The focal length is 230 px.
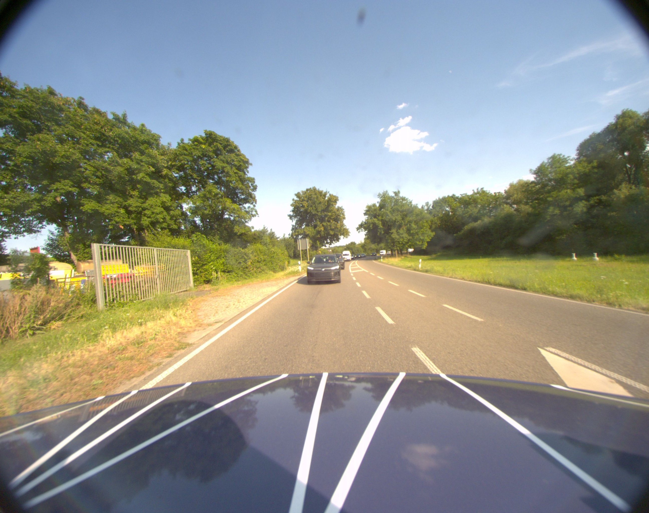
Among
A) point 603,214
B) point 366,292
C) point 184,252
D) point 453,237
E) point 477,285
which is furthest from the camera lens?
point 453,237

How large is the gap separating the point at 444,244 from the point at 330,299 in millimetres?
77198

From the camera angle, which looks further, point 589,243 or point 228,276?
point 589,243

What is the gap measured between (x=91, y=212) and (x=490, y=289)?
2729 centimetres

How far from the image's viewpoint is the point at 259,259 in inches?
742

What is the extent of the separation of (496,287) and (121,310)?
15.6 meters

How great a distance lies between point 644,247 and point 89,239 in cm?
5864

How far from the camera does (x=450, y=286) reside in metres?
11.0

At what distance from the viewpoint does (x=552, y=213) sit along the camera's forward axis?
123ft

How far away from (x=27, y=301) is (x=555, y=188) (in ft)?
168

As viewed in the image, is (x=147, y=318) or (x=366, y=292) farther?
(x=366, y=292)

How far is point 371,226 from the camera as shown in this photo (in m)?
47.4

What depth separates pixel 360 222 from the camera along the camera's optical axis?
5207 cm

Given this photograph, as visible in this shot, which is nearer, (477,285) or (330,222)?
(477,285)

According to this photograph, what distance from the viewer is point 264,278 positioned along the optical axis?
1737 centimetres

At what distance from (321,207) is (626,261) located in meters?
40.8

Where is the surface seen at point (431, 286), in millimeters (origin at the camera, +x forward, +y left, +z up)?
(10950, -5096, -1310)

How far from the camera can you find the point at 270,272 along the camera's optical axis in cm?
2072

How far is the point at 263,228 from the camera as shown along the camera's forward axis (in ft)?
110

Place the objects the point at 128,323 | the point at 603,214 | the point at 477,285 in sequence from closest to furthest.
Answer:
the point at 128,323 → the point at 477,285 → the point at 603,214

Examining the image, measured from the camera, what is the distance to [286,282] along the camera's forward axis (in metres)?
15.0

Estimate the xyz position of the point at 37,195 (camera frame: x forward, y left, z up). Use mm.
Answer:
(20915, 26483, 5851)

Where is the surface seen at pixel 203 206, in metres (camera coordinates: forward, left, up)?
(25.96, 13.87, 6.01)
